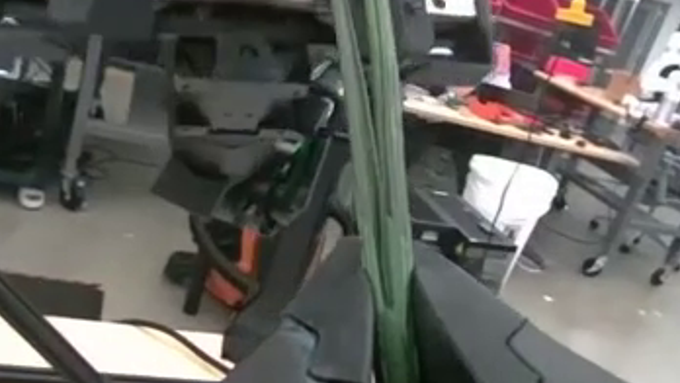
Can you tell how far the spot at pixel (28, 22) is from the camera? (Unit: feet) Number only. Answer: 0.7
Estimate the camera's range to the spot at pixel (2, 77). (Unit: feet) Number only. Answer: 7.5
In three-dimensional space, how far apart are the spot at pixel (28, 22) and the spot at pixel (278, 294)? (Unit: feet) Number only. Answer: 1.5
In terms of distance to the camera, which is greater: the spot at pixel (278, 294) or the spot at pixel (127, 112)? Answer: spot at pixel (127, 112)
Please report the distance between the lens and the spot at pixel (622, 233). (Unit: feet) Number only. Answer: 12.3
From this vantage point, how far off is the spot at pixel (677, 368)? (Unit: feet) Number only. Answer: 9.9
